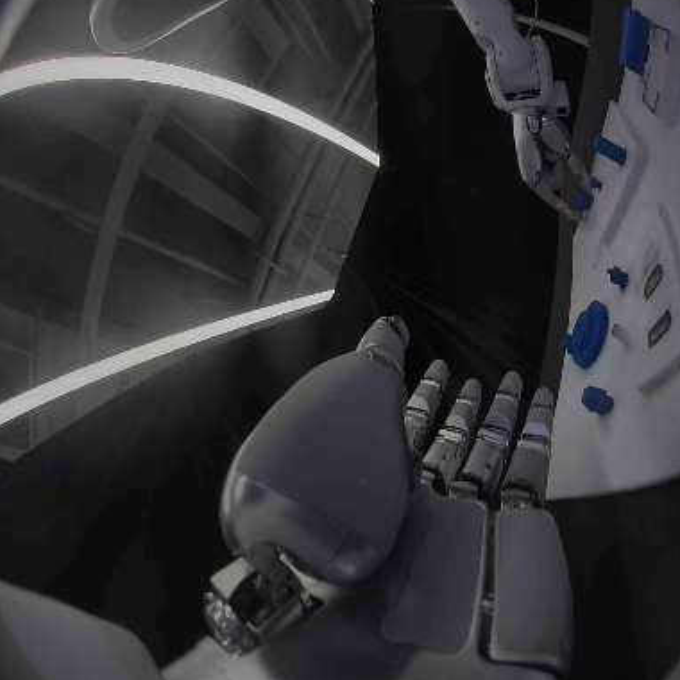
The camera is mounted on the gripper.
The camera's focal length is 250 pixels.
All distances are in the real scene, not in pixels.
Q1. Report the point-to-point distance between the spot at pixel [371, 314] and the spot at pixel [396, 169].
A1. My estimate is 0.85 m.

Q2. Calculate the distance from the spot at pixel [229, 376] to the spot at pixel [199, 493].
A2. Approximately 0.42 m.

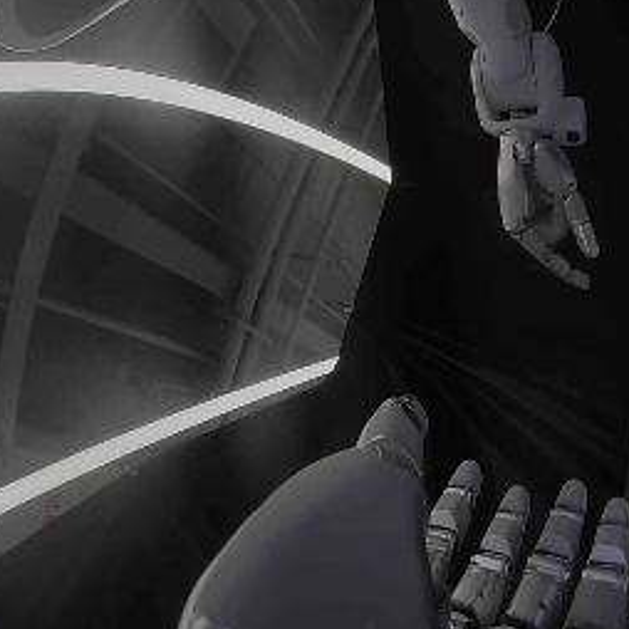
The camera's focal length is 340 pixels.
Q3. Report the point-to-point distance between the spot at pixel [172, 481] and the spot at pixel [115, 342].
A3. My estimate is 1.53 m.

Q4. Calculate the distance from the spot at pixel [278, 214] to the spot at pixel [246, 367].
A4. Approximately 1.00 m.

